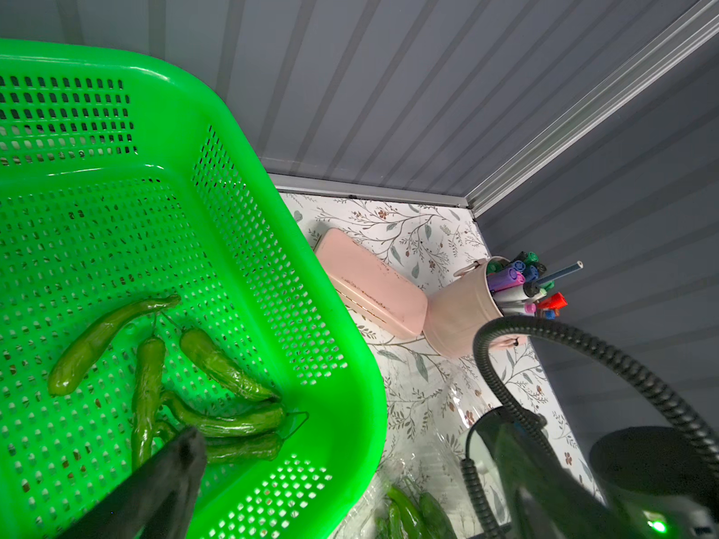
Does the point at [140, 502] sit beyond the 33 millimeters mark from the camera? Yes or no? Yes.
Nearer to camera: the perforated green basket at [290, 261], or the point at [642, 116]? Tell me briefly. The perforated green basket at [290, 261] is nearer.
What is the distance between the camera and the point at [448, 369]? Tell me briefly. Approximately 418 millimeters.
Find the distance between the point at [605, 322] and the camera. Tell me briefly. The depth is 513 millimeters.
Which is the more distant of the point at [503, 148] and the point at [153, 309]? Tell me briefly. The point at [503, 148] is further away.
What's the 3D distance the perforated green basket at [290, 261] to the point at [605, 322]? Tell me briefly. ~535 millimeters
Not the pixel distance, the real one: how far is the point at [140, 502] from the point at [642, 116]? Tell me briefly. Estimated: 669 millimeters.
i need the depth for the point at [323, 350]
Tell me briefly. Around 260 millimeters.
